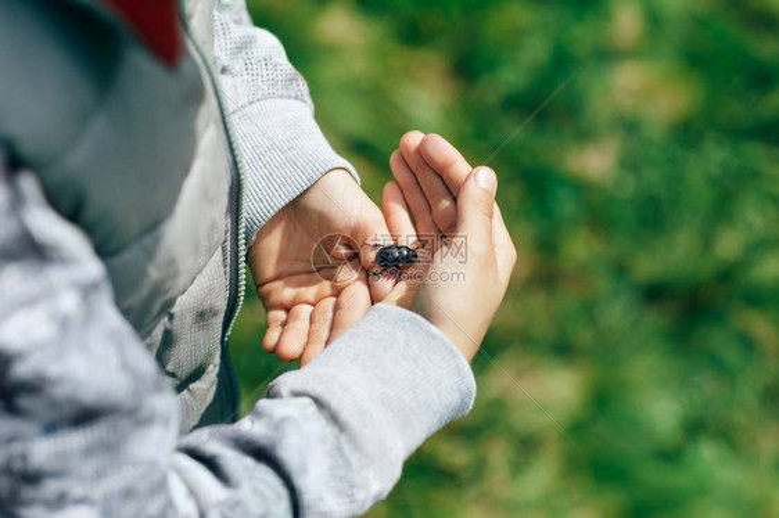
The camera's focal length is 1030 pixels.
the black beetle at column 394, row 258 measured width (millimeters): 14
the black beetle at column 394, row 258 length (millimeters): 22
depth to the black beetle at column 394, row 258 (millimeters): 552
